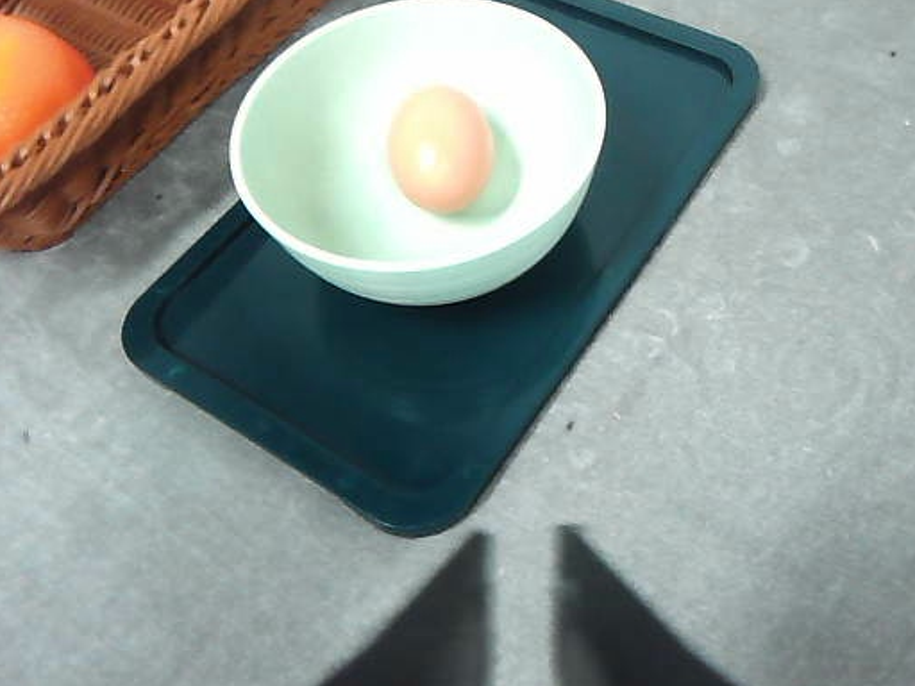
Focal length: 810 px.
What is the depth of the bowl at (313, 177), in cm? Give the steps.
Actual size ≈ 12.7 cm
Opposite edges: (251, 89), (581, 199)
Size in pixels = √((581 − 251)² + (199 − 89)²) = 348 px
Distance from the camera = focal length × actual size ÷ size in pixels = 810 × 12.7 ÷ 348 = 29.6 cm
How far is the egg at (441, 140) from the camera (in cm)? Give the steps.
Actual size ≈ 5.0 cm
Opposite edges: (441, 86), (441, 213)
Size in pixels = 213 − 86 = 127 px
Distance from the camera = focal length × actual size ÷ size in pixels = 810 × 5.0 ÷ 127 = 31.9 cm
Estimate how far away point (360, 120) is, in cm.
33.1
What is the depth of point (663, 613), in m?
0.262
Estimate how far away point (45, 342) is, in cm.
33.0
